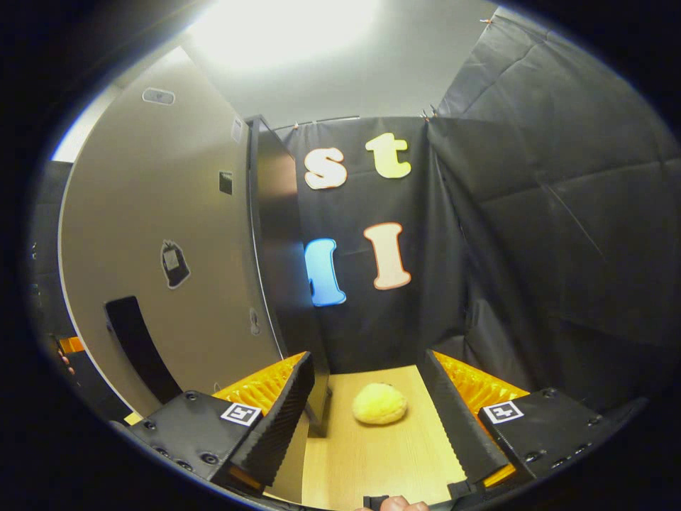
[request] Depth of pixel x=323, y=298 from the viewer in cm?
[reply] 85.8
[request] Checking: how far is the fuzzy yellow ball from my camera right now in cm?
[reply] 50.0
